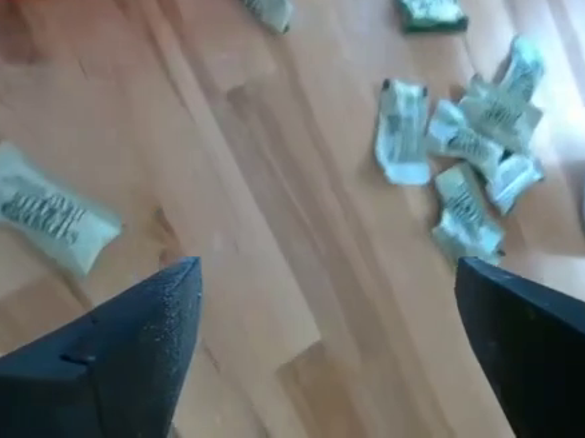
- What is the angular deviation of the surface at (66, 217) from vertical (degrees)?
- 71°
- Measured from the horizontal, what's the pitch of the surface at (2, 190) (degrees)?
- 7°
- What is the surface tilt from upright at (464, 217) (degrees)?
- 81°
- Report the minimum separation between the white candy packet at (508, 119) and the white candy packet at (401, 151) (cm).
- 3 centimeters
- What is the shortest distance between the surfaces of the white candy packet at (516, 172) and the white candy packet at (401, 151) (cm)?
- 5 centimeters
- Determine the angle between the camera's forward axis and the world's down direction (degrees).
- 22°
